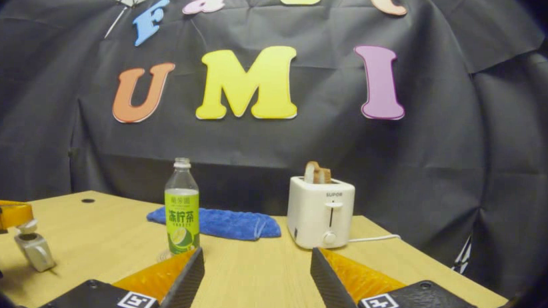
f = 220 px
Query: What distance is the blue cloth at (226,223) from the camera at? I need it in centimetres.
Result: about 54.6 centimetres
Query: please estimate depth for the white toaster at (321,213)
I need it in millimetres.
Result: about 419 millimetres
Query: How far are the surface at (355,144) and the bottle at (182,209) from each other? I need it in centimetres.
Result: about 53.4 centimetres
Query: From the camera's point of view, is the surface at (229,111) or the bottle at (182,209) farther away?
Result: the surface at (229,111)
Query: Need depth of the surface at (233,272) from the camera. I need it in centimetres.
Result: about 32.6 centimetres
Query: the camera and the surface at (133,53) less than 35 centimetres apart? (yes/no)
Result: no
